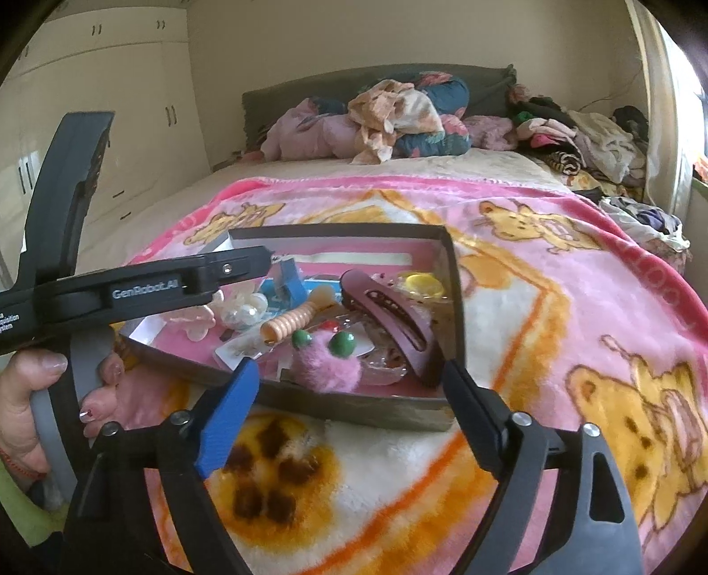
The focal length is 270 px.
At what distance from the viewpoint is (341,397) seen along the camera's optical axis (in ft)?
0.442

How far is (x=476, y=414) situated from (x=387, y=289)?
137mm

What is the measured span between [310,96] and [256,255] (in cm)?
210.4

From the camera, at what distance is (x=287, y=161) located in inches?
52.79

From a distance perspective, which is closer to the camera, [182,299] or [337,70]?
[182,299]

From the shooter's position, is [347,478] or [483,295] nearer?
[347,478]

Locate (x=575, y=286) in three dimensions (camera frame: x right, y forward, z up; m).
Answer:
(0.247, 0.231, 0.002)

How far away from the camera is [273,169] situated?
1.163 metres

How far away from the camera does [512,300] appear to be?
0.231m

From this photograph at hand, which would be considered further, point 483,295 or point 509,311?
point 483,295

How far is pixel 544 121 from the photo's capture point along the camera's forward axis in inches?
38.93

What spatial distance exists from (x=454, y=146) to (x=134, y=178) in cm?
243.5

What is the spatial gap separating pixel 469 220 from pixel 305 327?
0.329m

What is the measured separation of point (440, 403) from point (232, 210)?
612 mm

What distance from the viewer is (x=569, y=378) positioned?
144 millimetres

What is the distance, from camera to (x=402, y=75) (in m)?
1.104

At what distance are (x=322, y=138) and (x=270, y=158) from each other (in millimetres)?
469

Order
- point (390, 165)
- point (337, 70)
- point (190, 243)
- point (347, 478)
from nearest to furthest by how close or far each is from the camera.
point (347, 478) < point (190, 243) < point (390, 165) < point (337, 70)

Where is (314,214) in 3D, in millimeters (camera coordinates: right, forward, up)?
(-70, 473, 130)

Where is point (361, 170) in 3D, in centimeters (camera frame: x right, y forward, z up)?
(2.4, 85.6, 39.1)

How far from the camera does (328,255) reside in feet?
1.088

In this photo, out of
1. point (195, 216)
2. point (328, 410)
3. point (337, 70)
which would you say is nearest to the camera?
point (328, 410)

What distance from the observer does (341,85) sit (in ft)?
5.224
